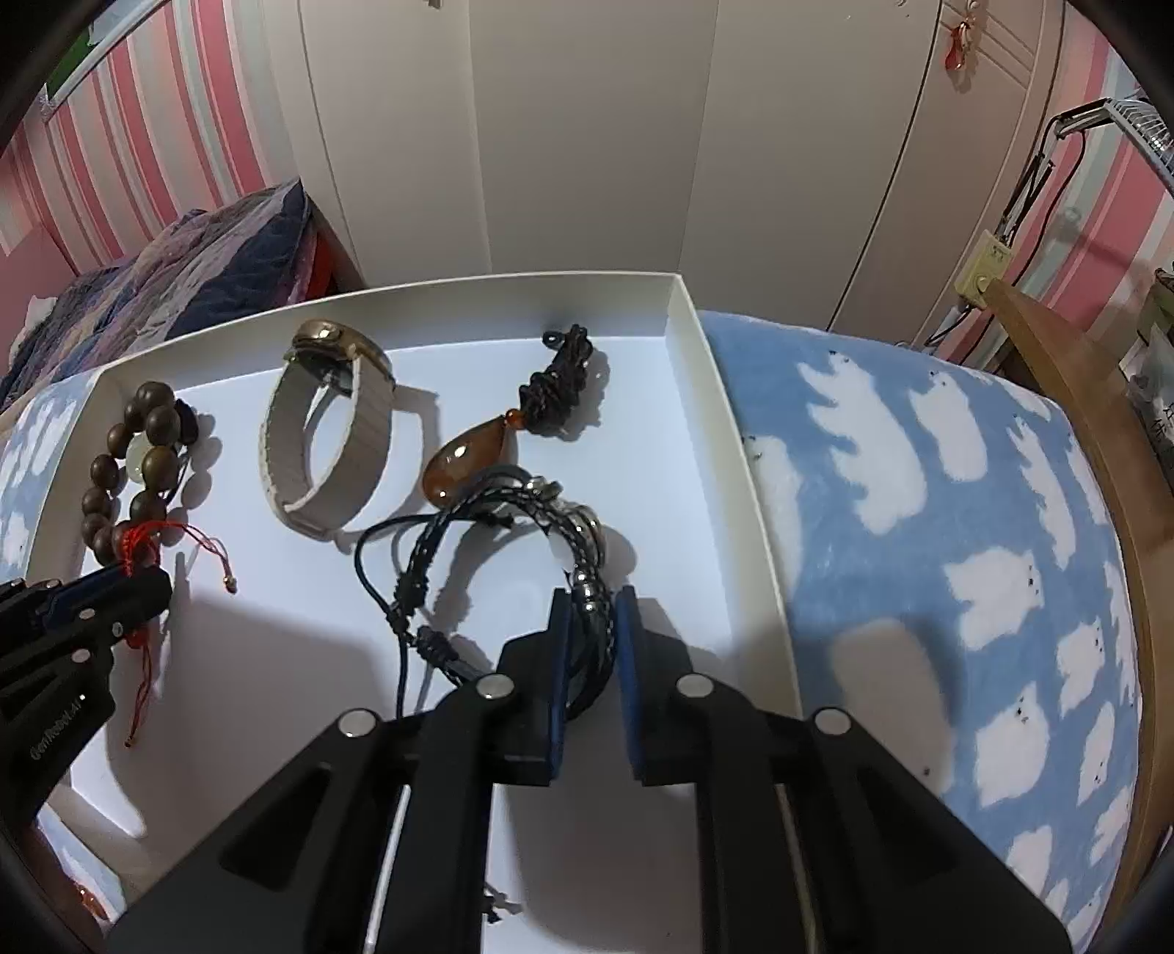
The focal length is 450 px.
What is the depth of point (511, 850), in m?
0.095
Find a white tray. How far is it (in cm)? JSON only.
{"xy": [596, 856], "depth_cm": 9.5}
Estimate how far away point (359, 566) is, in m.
0.133
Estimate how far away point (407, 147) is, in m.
0.618
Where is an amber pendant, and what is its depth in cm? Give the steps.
Location: (470, 452)
Opposite edges: (424, 493), (506, 423)
Size in pixels = sqrt((506 - 424)^2 + (493 - 423)^2) = 108 px
True size ≈ 3.6 cm
Distance from the camera = focal length * true size / size in pixels = 450 * 3.6 / 108 = 15.0 cm
